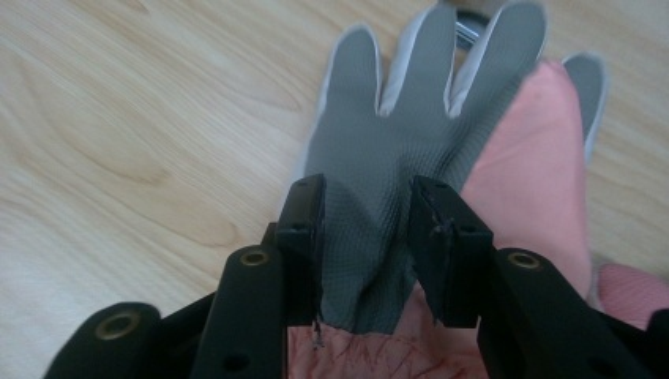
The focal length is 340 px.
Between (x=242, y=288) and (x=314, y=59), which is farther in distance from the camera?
(x=314, y=59)

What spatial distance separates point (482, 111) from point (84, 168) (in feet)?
0.526

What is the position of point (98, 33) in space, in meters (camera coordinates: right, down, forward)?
(-0.118, -0.078, 0.170)

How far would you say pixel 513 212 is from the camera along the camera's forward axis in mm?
92

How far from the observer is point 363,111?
0.121 meters

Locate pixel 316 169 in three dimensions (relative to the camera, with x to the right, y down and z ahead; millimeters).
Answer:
(-5, -6, 101)

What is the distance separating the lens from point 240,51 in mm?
170

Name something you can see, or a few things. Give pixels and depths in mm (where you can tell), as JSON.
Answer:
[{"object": "grey glove", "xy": [395, 133], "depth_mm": 110}, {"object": "pink cloth", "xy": [527, 176]}]

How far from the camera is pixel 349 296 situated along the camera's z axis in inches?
3.42

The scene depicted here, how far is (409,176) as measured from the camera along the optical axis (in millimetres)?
101

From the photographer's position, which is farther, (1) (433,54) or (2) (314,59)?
(2) (314,59)

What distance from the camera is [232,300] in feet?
0.187

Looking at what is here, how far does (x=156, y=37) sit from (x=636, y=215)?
0.785 ft

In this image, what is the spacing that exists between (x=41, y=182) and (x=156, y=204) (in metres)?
0.050

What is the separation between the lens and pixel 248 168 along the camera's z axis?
0.491ft

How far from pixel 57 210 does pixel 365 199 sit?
130 millimetres

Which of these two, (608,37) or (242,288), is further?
(608,37)

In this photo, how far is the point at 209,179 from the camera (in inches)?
5.80
